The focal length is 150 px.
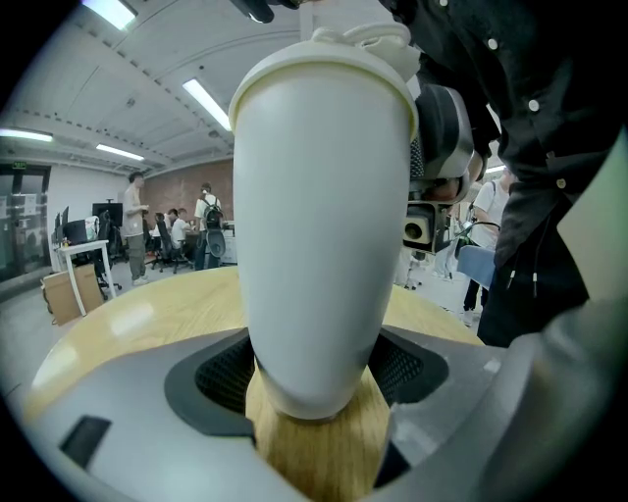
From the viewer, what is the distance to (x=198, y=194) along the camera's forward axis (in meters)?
3.193

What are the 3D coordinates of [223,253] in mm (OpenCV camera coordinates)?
(-1662, 16, 2492)

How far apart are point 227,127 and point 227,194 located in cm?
169.0

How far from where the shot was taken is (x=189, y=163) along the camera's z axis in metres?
2.996

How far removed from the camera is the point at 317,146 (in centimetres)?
4.0

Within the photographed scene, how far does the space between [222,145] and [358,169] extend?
438.9 cm

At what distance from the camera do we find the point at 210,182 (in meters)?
3.173

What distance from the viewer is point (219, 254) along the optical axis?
2428mm

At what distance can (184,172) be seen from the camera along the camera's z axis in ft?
9.991

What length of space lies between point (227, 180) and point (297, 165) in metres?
4.220

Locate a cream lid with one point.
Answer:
[363, 44]

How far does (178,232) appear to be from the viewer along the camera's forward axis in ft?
7.621

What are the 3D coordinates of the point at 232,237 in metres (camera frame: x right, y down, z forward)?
(-1.749, -0.320, 2.950)

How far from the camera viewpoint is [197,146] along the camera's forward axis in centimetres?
272.2

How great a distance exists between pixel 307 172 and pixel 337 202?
1.3 centimetres
